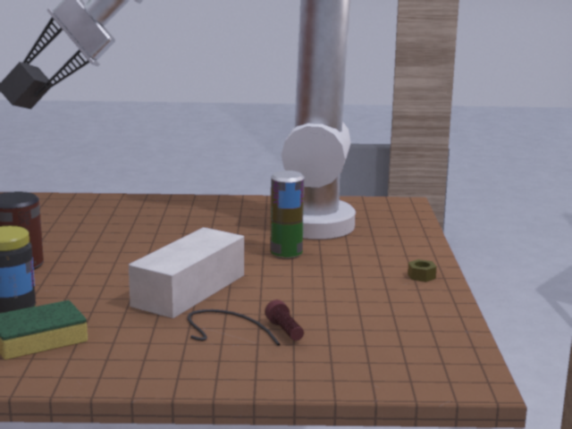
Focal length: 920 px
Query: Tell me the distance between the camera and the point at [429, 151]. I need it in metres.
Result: 3.17 m
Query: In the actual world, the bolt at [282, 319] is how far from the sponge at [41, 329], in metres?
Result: 0.31 m
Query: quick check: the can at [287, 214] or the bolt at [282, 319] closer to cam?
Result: the bolt
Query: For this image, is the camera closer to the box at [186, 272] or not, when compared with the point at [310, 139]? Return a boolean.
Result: true
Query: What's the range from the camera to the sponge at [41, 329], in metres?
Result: 1.15 m
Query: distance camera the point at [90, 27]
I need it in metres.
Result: 1.57 m
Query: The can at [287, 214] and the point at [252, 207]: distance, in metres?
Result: 0.28 m
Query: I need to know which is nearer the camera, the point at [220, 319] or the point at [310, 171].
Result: the point at [220, 319]
